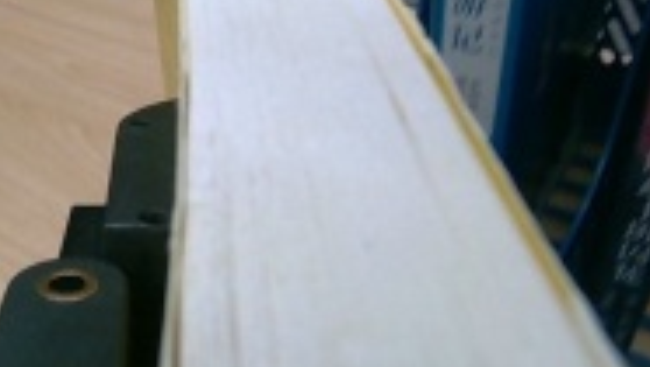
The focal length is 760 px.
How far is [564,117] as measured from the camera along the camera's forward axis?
39.1 centimetres

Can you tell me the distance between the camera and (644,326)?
37.8cm

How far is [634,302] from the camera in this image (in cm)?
29.3

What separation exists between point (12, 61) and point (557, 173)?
402 mm

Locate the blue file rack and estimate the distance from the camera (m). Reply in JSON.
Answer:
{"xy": [634, 211], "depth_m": 0.261}

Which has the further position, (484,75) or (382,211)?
(484,75)

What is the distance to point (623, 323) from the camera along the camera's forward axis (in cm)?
30.1

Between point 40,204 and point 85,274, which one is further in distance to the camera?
point 40,204

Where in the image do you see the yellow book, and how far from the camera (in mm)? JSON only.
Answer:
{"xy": [344, 221], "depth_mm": 73}

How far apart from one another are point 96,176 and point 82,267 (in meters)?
0.405

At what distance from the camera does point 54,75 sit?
0.548 m

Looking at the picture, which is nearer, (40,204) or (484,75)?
(484,75)

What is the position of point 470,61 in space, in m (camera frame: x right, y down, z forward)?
(0.046, -0.041, 0.261)

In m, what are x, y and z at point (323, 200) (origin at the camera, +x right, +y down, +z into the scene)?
(0.000, 0.002, 0.074)

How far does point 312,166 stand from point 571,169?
15.80 inches

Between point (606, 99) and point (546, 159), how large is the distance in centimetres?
8.6

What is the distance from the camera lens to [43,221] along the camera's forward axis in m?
0.434

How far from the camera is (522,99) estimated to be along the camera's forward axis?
0.927 ft

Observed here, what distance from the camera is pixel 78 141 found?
0.488 metres
